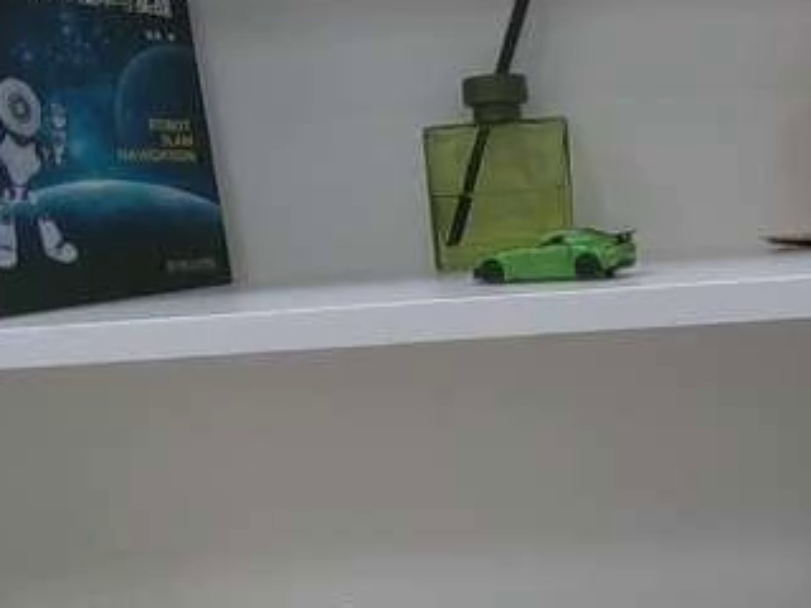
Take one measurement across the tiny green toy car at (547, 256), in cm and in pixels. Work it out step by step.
Physical size: about 7.5 cm
Edge pixels: (479, 259), (633, 253)
Size in the image = sqrt((633 - 479)^2 + (259 - 253)^2) = 154 px
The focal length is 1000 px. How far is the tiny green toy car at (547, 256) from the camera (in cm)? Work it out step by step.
Depth = focal length * physical size / size in the image = 1000 * 7.5 / 154 = 48.7 cm
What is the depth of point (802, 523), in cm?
69.1
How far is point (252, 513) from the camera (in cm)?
70.9
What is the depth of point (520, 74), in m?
0.612
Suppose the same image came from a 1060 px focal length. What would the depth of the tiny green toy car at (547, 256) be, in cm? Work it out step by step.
Depth = focal length * physical size / size in the image = 1060 * 7.5 / 154 = 51.6 cm
